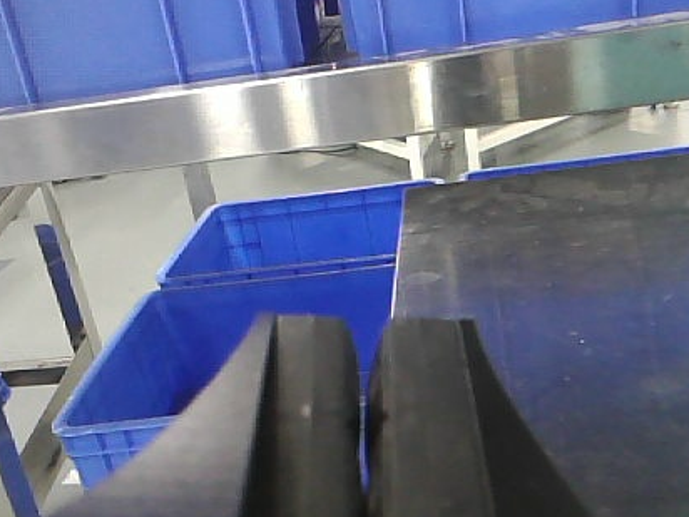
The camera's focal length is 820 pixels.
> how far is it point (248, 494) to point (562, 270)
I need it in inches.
~17 in
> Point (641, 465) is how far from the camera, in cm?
~34 cm
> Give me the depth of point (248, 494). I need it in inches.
~3 in
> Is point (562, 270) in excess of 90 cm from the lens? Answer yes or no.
No
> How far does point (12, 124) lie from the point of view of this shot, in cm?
~66 cm
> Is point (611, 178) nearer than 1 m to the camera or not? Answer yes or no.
Yes
